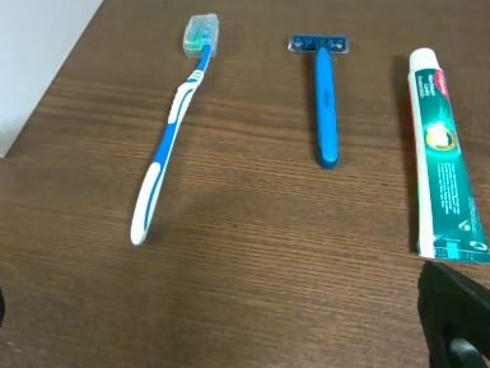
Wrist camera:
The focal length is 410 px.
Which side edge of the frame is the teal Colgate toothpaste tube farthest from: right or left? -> left
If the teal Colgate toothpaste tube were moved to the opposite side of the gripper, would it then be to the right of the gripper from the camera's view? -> no
